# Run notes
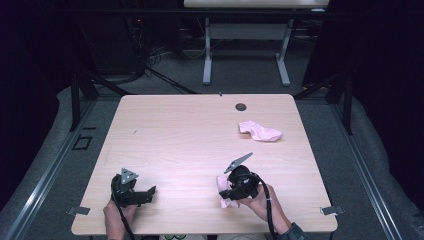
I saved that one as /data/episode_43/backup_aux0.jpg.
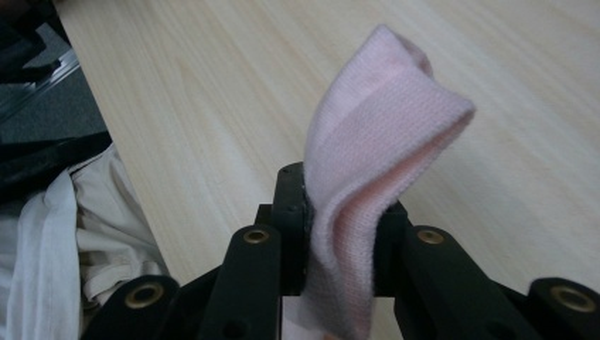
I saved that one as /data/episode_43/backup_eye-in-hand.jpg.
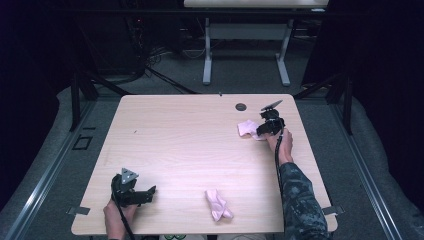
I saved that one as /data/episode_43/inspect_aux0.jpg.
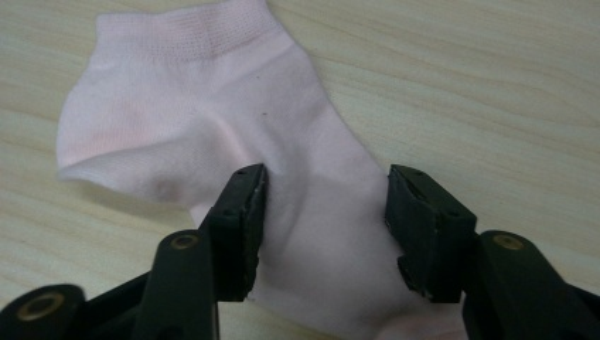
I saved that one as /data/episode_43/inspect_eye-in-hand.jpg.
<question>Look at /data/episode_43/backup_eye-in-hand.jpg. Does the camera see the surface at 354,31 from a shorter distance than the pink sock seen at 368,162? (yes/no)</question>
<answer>no</answer>
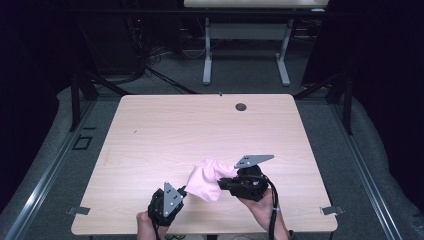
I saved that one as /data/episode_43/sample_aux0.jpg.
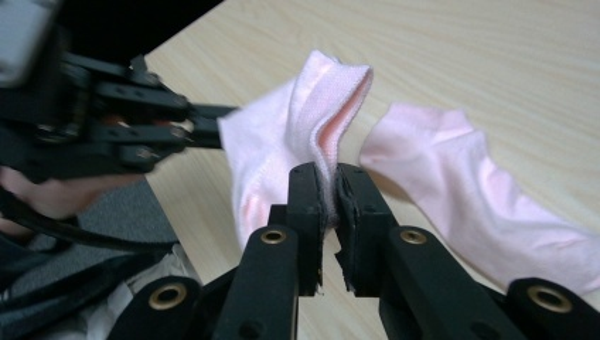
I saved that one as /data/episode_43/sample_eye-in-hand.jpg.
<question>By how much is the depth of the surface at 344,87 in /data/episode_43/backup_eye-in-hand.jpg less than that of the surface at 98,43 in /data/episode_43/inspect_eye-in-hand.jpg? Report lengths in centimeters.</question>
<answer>4.8</answer>
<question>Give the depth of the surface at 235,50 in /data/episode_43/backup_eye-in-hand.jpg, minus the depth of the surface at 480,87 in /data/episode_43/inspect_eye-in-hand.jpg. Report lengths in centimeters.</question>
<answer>8.3</answer>
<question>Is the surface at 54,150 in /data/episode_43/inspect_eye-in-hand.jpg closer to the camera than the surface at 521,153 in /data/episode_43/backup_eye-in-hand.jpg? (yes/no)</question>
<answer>yes</answer>
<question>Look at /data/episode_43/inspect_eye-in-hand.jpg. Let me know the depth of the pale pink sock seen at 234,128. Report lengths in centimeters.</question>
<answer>11.0</answer>
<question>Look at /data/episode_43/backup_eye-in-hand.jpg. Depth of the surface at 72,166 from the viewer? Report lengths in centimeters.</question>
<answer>28.2</answer>
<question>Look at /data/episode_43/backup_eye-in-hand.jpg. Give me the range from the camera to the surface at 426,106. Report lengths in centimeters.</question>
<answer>6.4</answer>
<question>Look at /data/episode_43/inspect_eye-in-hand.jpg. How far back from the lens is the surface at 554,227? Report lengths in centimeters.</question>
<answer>10.9</answer>
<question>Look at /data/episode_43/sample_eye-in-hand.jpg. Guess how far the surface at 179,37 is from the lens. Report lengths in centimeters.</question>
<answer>46.0</answer>
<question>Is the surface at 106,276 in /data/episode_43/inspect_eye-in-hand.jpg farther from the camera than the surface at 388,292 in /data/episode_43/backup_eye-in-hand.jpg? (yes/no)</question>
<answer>yes</answer>
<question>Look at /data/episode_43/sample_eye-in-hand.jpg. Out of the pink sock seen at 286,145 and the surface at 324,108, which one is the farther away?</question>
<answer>pink sock seen at 286,145</answer>
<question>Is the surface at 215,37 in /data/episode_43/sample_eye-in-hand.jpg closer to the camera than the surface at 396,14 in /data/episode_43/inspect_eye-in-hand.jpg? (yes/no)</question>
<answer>no</answer>
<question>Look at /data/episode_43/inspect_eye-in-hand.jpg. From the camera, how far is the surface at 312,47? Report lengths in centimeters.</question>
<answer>12.1</answer>
